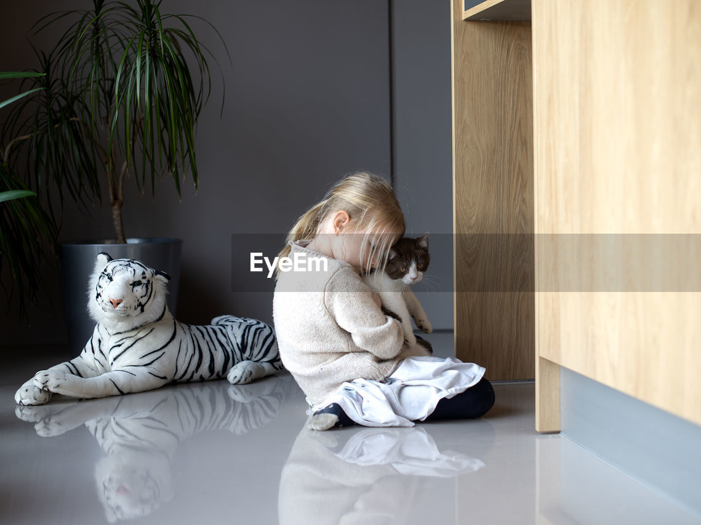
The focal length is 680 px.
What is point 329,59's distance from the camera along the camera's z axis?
2.94 metres

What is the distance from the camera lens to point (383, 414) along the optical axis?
1.58m

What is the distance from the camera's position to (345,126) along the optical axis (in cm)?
297

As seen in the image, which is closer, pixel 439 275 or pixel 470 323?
pixel 470 323

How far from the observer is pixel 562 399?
1.53m

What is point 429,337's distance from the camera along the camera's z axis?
2.83 meters

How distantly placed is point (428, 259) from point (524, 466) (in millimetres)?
704

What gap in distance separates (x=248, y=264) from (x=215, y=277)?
154mm

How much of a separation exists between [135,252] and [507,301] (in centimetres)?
125

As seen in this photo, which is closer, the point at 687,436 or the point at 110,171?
the point at 687,436

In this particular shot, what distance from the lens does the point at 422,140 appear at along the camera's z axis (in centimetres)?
298

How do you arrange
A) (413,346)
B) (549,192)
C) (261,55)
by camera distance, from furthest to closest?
(261,55) > (413,346) > (549,192)

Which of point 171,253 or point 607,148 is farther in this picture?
point 171,253

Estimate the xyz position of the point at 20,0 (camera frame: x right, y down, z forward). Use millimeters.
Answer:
(-1319, -1049, 2727)

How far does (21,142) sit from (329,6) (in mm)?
1368

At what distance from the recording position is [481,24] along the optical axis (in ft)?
6.31

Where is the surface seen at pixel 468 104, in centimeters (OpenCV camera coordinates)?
(33, -44, 192)

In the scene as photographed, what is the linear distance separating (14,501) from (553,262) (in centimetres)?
114

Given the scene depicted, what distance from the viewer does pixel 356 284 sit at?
64.6 inches

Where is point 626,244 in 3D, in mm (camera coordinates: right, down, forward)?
(480, -32, 1186)

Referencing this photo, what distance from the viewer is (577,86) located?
1.34 meters

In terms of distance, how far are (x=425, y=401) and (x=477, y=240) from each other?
54 cm

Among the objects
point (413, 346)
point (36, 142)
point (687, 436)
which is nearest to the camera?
point (687, 436)
